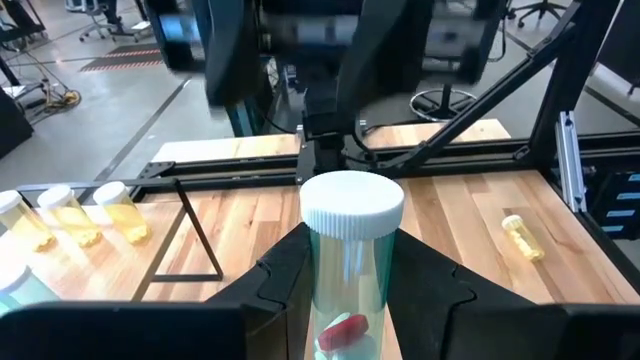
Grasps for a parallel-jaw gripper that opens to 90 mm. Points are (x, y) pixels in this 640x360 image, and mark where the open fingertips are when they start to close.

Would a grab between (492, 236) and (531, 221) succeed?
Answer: Yes

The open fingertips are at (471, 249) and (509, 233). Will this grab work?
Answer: No

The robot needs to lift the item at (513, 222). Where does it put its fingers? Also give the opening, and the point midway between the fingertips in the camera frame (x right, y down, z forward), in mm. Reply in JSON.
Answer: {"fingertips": [[494, 236], [531, 221]], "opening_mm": 65, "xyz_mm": [272, 66, 458]}

